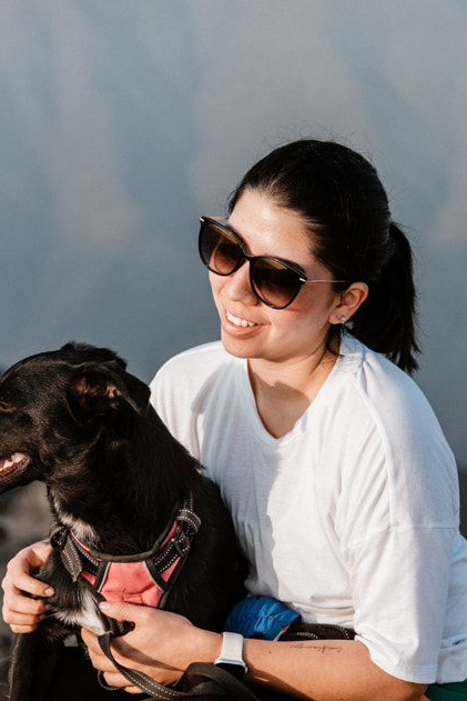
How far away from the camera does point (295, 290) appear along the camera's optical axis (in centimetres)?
210

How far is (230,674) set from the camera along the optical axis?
188 cm

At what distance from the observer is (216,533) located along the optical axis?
223 cm

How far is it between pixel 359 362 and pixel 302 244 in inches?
10.9

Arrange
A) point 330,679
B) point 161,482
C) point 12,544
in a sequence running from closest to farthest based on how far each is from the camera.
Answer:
point 330,679, point 161,482, point 12,544

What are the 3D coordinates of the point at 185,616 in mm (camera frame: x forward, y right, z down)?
(2121, -103, 570)

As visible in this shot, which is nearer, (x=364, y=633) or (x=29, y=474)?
(x=364, y=633)

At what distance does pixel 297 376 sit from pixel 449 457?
38 cm

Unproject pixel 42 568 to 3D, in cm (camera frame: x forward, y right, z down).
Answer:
(231, -45, 51)

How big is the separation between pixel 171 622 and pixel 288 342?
2.08 ft

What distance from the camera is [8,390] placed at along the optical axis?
2.41m

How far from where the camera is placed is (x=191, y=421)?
2480 millimetres

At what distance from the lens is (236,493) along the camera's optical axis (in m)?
2.32

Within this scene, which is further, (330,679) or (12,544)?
(12,544)

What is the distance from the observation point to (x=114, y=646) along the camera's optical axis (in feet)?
6.63

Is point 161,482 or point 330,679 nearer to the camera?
point 330,679

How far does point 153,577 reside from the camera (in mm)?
2139

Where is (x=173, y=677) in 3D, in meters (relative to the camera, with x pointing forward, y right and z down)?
(1.99, -0.12, 0.66)

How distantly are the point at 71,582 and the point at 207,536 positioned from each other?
327mm

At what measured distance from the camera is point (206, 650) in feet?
6.42

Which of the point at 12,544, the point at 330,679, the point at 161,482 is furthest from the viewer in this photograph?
the point at 12,544

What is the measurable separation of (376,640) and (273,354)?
0.64 meters

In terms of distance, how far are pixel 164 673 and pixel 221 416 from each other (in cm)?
64
